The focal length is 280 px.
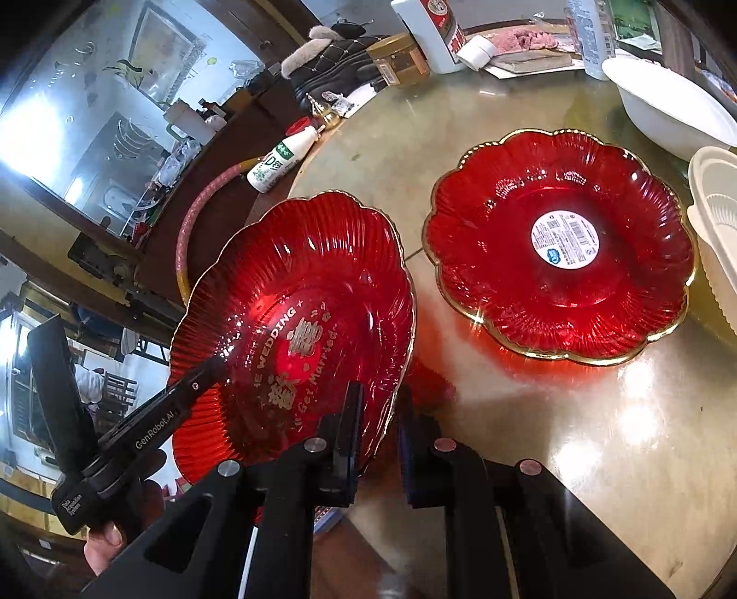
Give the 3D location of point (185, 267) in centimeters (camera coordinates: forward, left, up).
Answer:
(86.9, 70.6, 18.4)

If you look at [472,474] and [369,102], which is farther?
[369,102]

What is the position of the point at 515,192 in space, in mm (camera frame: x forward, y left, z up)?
(156, -91, 81)

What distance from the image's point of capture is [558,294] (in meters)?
0.129

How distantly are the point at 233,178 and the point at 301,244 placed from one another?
102.4cm

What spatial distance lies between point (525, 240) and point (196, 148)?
1.257m

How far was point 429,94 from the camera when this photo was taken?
32.5 cm

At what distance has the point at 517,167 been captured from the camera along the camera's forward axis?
0.154m

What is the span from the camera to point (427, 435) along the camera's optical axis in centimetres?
8.2

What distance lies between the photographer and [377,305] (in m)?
0.159

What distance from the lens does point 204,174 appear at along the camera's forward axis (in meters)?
0.871

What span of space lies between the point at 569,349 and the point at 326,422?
10.0 centimetres

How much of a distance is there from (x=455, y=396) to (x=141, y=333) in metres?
1.208

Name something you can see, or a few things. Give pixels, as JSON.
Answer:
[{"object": "white bowl", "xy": [668, 108]}]

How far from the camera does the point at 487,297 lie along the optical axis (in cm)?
13.4

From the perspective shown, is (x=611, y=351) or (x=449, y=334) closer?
(x=611, y=351)

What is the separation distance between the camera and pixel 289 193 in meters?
0.400

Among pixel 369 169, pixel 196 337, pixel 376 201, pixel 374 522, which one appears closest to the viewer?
pixel 374 522
